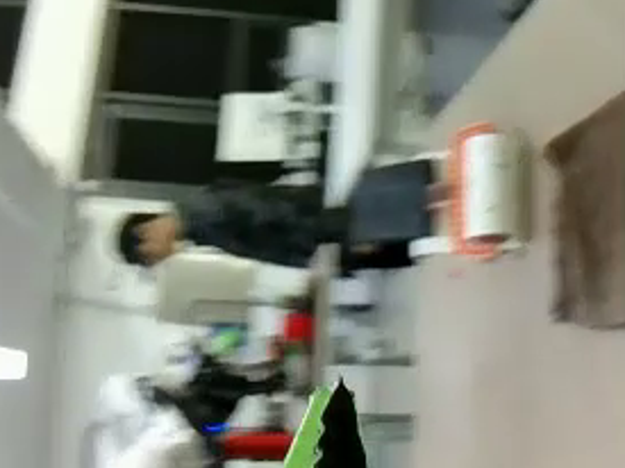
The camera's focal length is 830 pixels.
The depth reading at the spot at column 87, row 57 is 569 centimetres.
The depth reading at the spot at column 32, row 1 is 556 centimetres.
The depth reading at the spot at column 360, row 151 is 208 centimetres.
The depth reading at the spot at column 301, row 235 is 262 centimetres.
